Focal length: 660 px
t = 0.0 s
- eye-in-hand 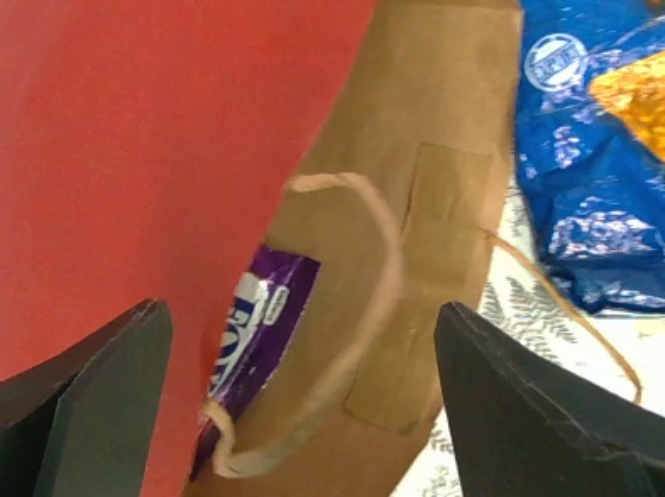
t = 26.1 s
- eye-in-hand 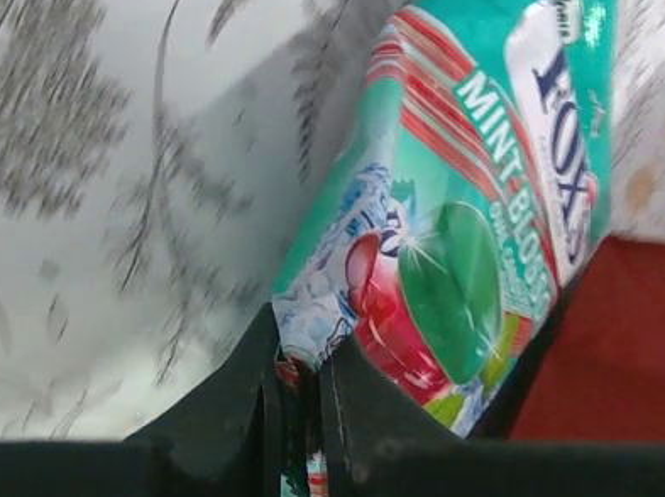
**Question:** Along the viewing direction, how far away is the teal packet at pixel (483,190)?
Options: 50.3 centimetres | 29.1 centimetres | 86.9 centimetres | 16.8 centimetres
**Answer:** 16.8 centimetres

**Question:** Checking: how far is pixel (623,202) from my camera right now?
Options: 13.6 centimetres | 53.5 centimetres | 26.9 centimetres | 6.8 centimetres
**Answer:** 26.9 centimetres

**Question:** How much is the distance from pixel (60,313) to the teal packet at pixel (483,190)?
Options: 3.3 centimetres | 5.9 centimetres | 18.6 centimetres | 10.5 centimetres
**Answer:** 10.5 centimetres

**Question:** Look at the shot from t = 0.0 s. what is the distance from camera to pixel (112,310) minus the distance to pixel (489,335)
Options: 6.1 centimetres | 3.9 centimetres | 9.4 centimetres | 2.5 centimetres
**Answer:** 9.4 centimetres

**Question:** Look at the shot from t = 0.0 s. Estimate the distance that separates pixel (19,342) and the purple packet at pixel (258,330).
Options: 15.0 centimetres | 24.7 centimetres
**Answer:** 15.0 centimetres

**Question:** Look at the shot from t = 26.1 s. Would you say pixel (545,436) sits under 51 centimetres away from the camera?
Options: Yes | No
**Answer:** Yes

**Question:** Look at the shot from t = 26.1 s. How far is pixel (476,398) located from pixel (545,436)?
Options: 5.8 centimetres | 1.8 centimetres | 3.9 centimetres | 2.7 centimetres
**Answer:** 3.9 centimetres

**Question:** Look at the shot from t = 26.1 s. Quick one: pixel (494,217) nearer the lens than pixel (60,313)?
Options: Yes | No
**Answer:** No

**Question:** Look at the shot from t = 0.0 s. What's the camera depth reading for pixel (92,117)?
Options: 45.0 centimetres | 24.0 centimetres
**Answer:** 24.0 centimetres

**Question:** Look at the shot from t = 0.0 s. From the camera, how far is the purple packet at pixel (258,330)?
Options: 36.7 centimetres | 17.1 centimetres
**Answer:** 36.7 centimetres

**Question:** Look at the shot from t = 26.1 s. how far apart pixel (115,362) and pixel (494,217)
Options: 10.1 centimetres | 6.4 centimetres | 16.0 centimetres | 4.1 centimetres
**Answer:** 10.1 centimetres

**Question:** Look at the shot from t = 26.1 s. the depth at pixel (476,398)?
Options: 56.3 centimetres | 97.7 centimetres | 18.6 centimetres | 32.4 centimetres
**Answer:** 18.6 centimetres

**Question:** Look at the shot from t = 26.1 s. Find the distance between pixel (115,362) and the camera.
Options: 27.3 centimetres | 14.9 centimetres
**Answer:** 14.9 centimetres

